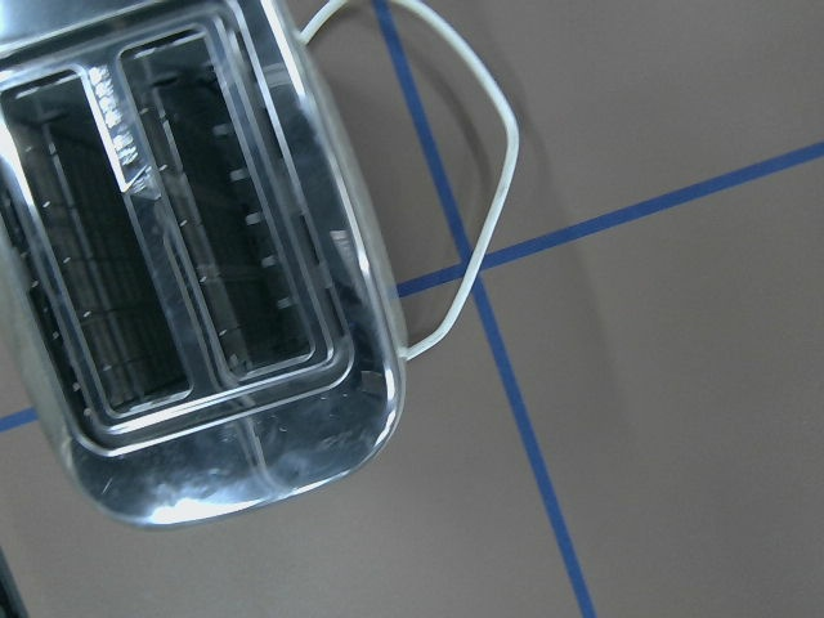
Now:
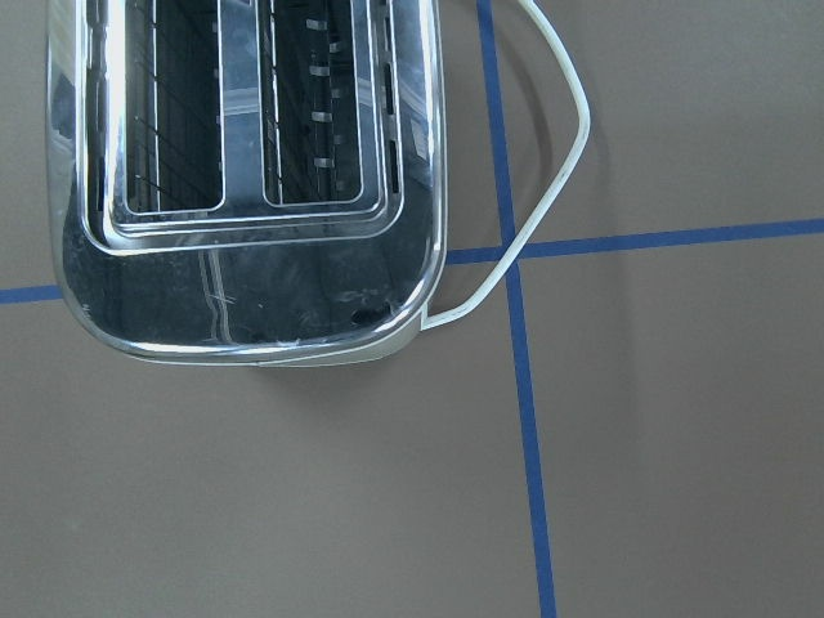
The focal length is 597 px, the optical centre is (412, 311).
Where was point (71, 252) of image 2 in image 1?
[76, 463]
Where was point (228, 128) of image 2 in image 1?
[177, 318]
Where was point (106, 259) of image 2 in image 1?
[108, 461]
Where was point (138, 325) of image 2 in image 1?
[155, 506]
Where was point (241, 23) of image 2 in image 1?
[158, 213]
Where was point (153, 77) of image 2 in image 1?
[92, 259]
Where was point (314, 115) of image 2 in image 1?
[251, 218]
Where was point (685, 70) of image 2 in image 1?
[602, 39]
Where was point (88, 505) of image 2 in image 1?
[155, 580]
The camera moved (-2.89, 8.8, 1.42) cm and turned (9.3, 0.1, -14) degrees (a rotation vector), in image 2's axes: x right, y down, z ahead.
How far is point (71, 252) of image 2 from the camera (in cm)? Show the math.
Same point in image 1: (76, 463)
Lens distortion: small
With the camera's turn undone = (76, 463) rotated by (-9.3, -0.1, 14) degrees = (19, 478)
Shift in y = 478 − 252 = 226 px
Pixels from centre = 478 − 311 = 167 px
Depth = (focal length × move down − pixels from centre × move ahead) / shift = (597 × 8.8 − 167 × 1.42) / 226 = (5253.6 − 237.14) / 226 = 5016.46 / 226 = 22.2 cm
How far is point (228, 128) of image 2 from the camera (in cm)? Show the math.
Same point in image 1: (177, 318)
Lens distortion: small
With the camera's turn undone = (177, 318) rotated by (-9.3, -0.1, 14) degrees = (168, 357)
Shift in y = 357 − 128 = 229 px
Pixels from centre = 357 − 311 = 46 px
Depth = (focal length × move down − pixels from centre × move ahead) / shift = (597 × 8.8 − 46 × 1.42) / 229 = (5253.6 − 65.32) / 229 = 5188.28 / 229 = 22.7 cm
